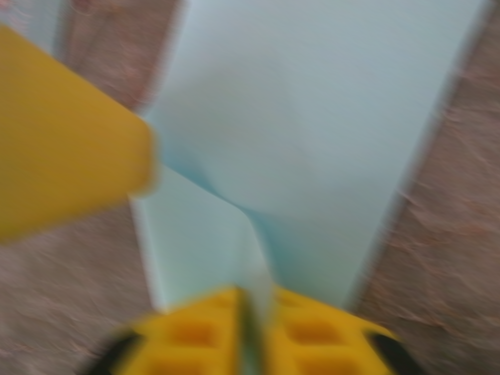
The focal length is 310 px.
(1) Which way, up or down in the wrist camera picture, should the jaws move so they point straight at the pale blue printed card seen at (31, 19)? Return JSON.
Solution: {"estimate": "up"}
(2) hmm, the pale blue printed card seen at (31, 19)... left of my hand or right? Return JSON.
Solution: {"estimate": "left"}
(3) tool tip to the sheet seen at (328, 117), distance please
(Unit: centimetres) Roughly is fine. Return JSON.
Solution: {"estimate_cm": 6}
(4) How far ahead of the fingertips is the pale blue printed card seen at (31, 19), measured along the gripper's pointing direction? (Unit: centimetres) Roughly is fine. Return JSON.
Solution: {"estimate_cm": 10}
